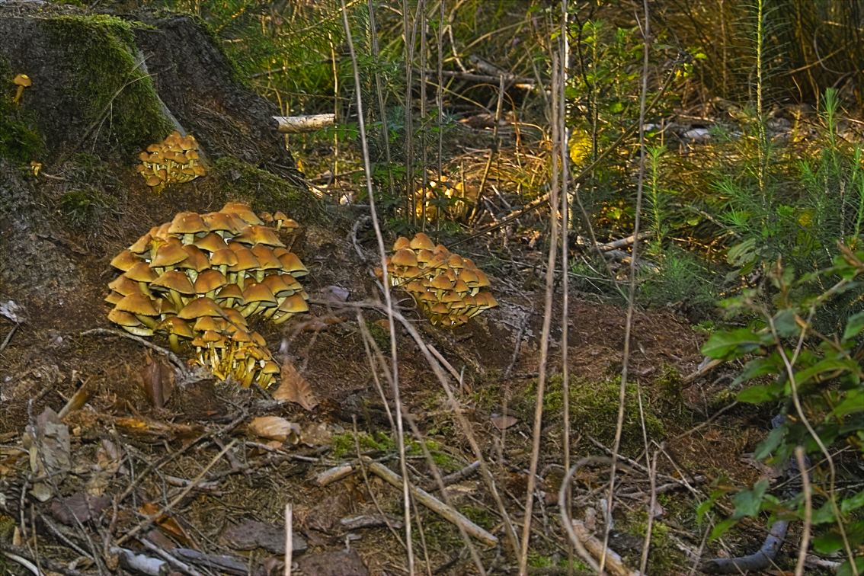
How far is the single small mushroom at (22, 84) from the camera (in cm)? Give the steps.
Endpoints: (29, 78), (13, 100)
Actual size ≈ 11.7 cm
Apparent size = √((29 − 13)² + (100 − 78)²) = 27 px
Focal length ≈ 750 px
Distance = focal length × actual size / apparent size = 750 × 11.7 / 27 = 325.0 cm
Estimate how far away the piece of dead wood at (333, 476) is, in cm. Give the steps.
Endpoints: (313, 483), (352, 466)
Actual size ≈ 13.9 cm
Apparent size = √((352 − 313)² + (483 − 466)²) = 43 px
Distance = focal length × actual size / apparent size = 750 × 13.9 / 43 = 242.4 cm
